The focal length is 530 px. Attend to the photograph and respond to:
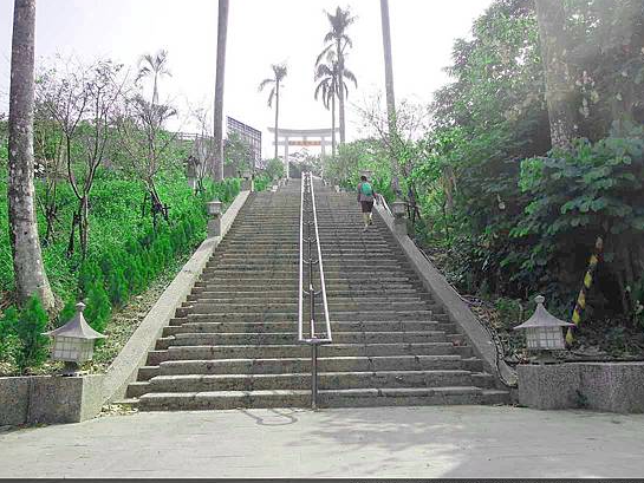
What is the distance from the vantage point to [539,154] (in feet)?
28.5

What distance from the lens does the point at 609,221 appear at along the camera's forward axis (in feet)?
19.8

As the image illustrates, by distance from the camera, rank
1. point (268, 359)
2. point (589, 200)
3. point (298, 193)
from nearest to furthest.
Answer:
point (589, 200), point (268, 359), point (298, 193)

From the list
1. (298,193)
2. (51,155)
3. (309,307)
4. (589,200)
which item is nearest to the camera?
(589,200)

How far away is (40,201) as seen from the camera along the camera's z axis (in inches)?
510

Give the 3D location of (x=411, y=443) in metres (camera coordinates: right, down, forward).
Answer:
(0.72, 1.62, 4.25)

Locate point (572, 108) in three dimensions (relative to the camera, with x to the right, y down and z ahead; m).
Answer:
(3.73, -1.99, 7.76)

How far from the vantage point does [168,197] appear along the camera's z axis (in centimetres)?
1692

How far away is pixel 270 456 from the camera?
3.95 metres

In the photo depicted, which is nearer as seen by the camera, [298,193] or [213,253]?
[213,253]

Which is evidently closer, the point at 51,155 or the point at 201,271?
the point at 201,271

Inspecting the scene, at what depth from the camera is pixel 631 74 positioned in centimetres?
719

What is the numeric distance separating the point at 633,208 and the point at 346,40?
29502mm

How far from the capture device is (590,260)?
22.3ft

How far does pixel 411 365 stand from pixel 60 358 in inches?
160

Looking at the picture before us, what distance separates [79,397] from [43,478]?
6.40ft

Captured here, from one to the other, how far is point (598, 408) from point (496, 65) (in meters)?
6.41

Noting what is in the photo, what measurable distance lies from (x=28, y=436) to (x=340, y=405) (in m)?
3.11

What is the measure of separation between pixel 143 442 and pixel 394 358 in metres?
3.40

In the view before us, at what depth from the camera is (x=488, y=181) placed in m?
8.23

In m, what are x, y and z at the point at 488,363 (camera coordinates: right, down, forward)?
(2.11, 1.54, 6.65)

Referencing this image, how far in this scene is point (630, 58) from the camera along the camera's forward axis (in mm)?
7375

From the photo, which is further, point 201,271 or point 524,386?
point 201,271
